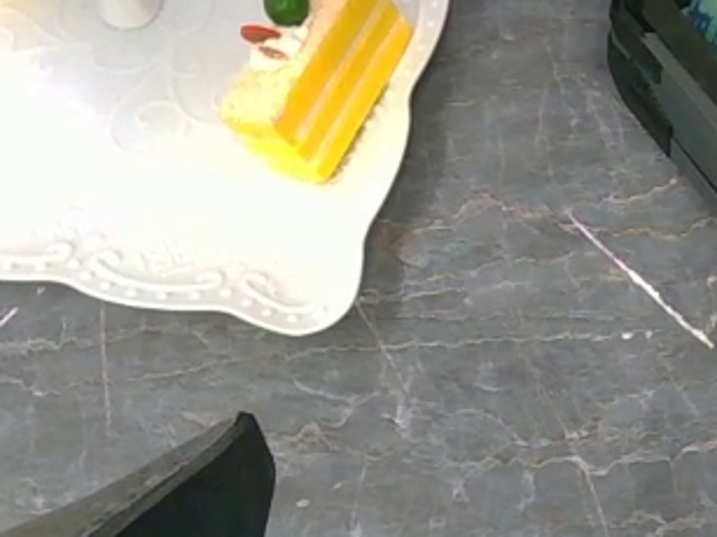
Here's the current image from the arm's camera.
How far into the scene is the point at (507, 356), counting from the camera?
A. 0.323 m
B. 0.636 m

A. 0.323 m

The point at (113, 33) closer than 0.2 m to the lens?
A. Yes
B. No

B. No

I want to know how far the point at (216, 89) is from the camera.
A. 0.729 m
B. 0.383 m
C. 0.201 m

B. 0.383 m

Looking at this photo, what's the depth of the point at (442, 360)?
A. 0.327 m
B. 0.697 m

A. 0.327 m

